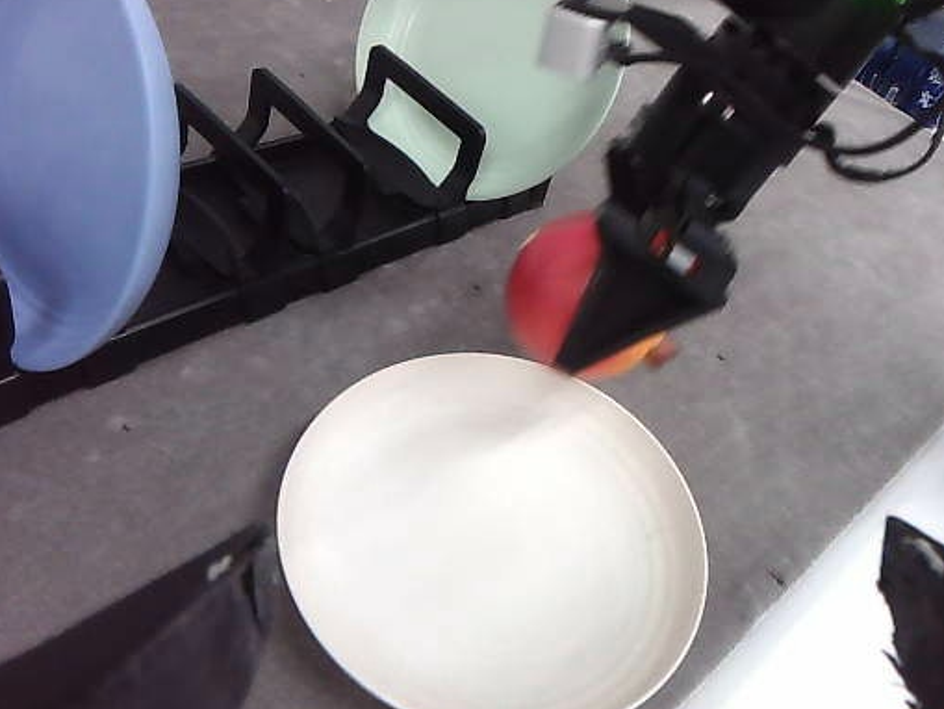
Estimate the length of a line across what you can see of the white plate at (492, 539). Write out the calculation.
Real span ≈ 20.1 cm
Edge pixels: (297, 449), (688, 645)
Span in pixels = √((688 - 297)² + (645 - 449)²) = 437 px
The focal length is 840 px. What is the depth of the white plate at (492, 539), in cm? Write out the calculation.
Distance from the camera = focal length × real span / span in pixels = 840 × 20.1 / 437 = 38.6 cm
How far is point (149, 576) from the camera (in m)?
0.355
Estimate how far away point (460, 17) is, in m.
0.594
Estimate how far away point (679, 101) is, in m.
0.356
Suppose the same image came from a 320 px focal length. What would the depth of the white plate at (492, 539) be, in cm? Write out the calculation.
Distance from the camera = focal length × real span / span in pixels = 320 × 20.1 / 437 = 14.7 cm
